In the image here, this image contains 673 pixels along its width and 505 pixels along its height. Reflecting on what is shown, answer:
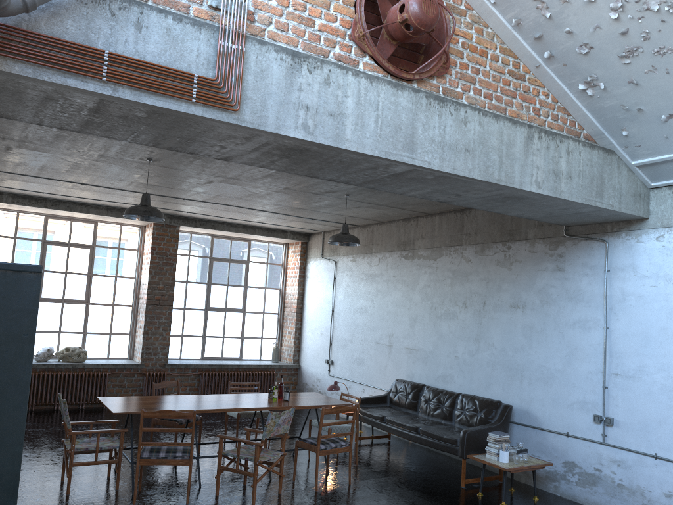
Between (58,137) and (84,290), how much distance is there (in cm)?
619

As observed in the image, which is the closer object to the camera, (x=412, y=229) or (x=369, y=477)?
(x=369, y=477)

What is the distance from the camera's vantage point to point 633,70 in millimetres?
5393

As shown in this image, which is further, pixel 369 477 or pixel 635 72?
pixel 369 477

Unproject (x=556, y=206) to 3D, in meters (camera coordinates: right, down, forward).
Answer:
(2.39, -0.50, 6.33)

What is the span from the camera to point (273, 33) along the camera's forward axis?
14.5 ft

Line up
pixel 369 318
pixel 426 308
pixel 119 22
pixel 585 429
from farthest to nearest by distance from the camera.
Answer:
pixel 369 318
pixel 426 308
pixel 585 429
pixel 119 22

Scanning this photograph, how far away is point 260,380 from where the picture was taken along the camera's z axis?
42.4 feet

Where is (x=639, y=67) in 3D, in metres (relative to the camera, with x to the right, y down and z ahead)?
(2.77, -1.69, 5.33)

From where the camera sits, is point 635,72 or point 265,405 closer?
point 635,72

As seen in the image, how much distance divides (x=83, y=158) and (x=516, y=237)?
19.7ft

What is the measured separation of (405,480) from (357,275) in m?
4.93

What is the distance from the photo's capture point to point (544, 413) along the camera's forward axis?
766cm

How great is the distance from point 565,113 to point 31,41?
505 centimetres

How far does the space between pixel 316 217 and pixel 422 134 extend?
6.32 meters

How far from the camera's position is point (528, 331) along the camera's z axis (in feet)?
26.3

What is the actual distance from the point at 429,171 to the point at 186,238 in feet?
29.7

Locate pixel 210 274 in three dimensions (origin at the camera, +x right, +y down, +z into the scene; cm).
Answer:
(-289, 51, 1339)

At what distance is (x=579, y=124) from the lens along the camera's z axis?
20.7 ft

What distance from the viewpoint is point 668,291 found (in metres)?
6.44

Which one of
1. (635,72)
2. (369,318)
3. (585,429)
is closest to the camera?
(635,72)

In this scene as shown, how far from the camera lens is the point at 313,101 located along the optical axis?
4.47 metres

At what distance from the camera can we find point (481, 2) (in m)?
5.43
